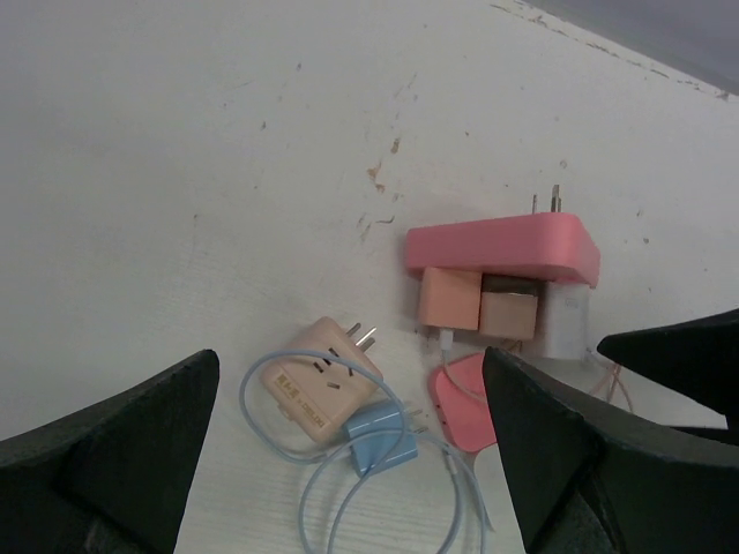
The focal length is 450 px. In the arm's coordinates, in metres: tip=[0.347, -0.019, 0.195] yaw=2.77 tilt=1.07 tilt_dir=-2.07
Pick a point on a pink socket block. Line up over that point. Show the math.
Pink socket block: pixel (547, 245)
Spot straight below the gripper: (312, 365)
Error right in the image ≈ 0.125 m
Error up in the image ≈ 0.067 m
Image right, in the arm's axes = (cos(yaw), sin(yaw)) = (cos(2.77), sin(2.77)) = (-0.932, 0.363)
Image up, in the arm's axes = (-sin(yaw), cos(yaw)) = (-0.363, -0.932)
Move = error right * image right + error up * image up = 0.125 * (-0.932, 0.363) + 0.067 * (-0.363, -0.932) = (-0.141, -0.017) m
New position = tip + move = (0.347, -0.019) + (-0.141, -0.017) = (0.206, -0.036) m
Length of the move = sqrt((-0.141)^2 + (-0.017)^2) = 0.142 m
Lined up before moving (within 0.02 m)? 0.142 >= 0.02, so no
